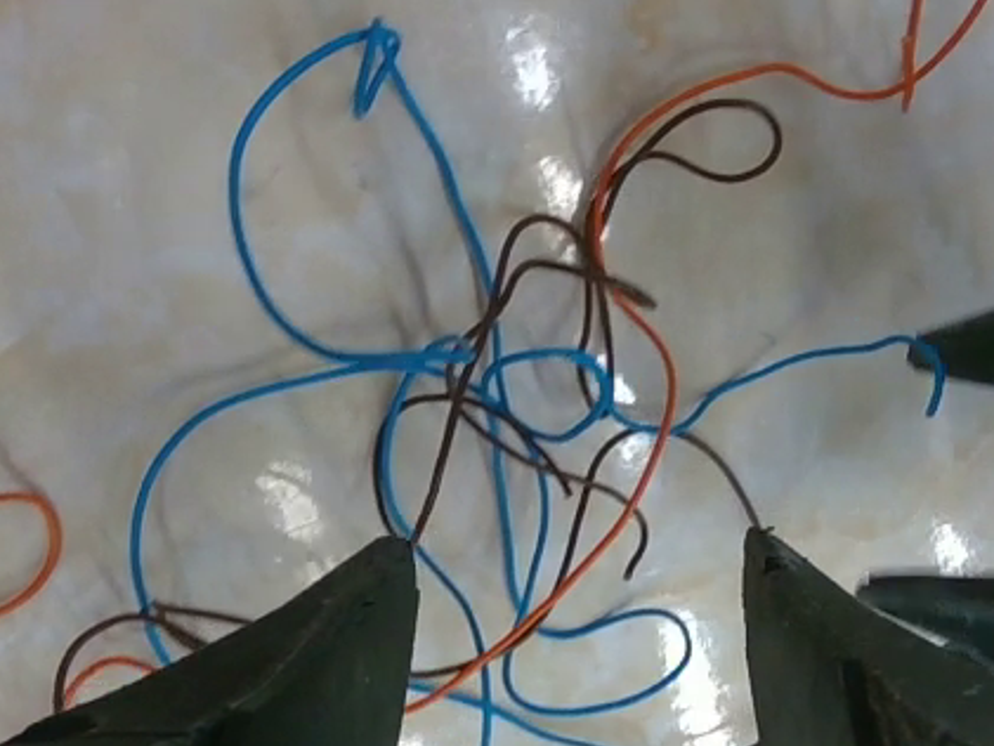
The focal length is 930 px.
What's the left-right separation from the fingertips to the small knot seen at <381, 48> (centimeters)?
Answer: 4.0 cm to the left, more or less.
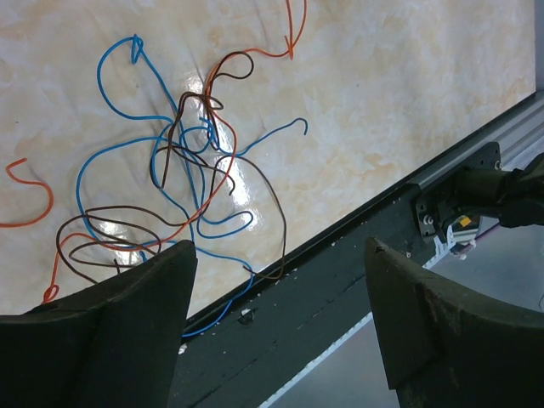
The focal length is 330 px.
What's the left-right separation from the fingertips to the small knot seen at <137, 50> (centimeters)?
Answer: 10.3 cm to the left, more or less.
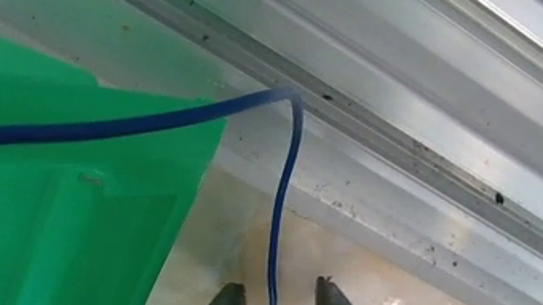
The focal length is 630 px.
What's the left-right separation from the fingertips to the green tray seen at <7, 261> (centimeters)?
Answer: 6.2 cm to the left, more or less.
